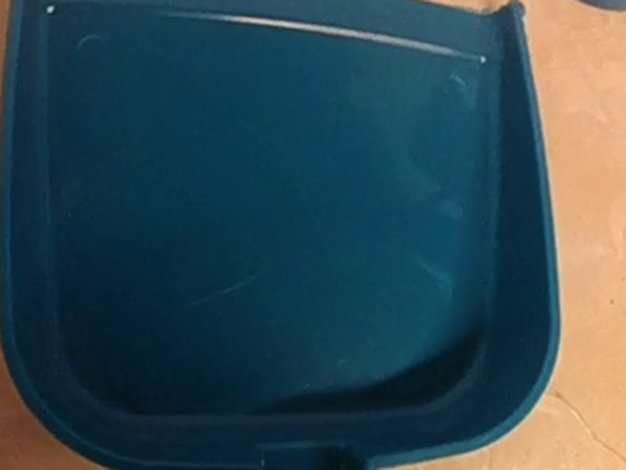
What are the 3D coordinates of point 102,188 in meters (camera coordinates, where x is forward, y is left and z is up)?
(0.137, 0.045, 0.010)

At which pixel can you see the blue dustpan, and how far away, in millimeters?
(269, 232), 146 millimeters

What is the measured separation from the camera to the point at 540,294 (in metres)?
0.151

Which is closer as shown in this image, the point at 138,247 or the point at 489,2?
the point at 138,247

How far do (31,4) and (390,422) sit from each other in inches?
4.91

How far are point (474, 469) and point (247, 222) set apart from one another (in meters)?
0.081

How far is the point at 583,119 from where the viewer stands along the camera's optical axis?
0.589 feet

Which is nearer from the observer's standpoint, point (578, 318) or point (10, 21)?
point (10, 21)

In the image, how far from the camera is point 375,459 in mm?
123

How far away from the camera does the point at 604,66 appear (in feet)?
0.610

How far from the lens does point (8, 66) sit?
132 mm

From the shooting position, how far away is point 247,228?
0.144 meters

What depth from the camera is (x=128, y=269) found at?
13.5cm

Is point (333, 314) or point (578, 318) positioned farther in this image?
point (578, 318)

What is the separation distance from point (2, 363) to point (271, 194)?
0.226 feet

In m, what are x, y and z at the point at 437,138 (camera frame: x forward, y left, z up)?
(0.162, -0.031, 0.024)

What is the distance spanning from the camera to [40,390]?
0.118 metres
